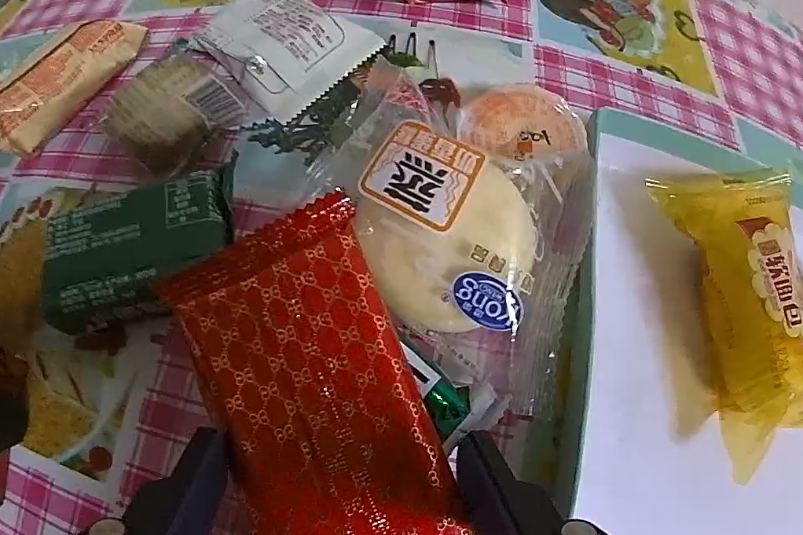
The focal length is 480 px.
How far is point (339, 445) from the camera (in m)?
0.111
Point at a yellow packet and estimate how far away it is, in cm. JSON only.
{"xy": [753, 298], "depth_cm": 11.0}
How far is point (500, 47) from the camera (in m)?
0.205
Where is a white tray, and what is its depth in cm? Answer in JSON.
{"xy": [644, 464], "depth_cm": 13.3}
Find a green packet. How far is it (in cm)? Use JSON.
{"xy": [132, 251], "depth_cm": 14.9}
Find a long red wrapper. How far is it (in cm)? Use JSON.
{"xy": [329, 424], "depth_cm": 11.2}
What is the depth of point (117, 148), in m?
0.200
